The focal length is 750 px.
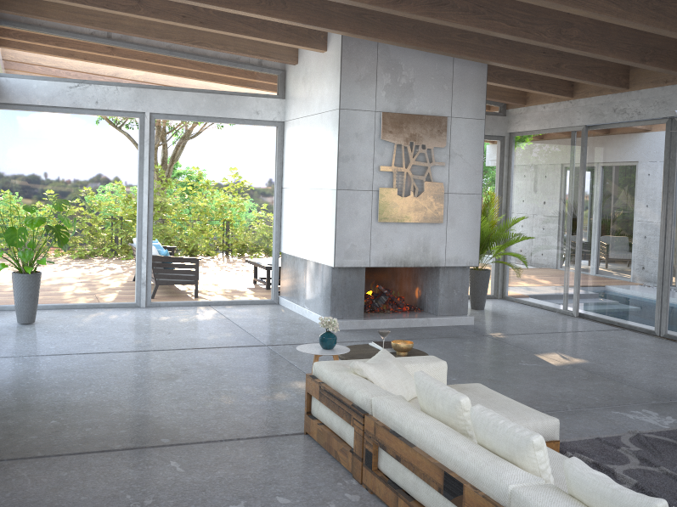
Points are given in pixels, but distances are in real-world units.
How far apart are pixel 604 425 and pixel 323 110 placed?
208 inches

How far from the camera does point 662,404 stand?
643 cm

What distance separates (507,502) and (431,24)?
663cm

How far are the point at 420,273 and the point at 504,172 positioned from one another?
308 cm

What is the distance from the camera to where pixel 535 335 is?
935 centimetres

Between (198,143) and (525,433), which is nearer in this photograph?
(525,433)

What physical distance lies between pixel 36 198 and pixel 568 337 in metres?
7.02

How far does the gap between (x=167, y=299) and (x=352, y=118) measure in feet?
12.3

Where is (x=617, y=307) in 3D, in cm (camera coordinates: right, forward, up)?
(376, 1029, -73)

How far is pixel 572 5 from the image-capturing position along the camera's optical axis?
6.56m

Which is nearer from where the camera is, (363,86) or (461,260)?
(363,86)

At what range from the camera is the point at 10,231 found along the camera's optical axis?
8213 mm

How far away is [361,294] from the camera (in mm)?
9459

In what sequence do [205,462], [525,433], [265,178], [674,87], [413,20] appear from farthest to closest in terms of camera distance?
[265,178] → [674,87] → [413,20] → [205,462] → [525,433]

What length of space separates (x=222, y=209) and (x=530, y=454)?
7.96 m

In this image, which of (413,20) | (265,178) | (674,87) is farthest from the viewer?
(265,178)

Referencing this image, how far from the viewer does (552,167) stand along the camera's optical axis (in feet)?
37.4

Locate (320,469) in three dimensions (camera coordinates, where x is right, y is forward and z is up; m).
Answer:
(-0.11, 4.64, -1.31)

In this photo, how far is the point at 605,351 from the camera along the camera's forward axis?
28.1 ft

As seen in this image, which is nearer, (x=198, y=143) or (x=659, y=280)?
(x=659, y=280)

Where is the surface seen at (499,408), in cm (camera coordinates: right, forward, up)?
(105, 500, -101)

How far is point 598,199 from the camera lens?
1061cm

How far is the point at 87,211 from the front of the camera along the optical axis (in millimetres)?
9503
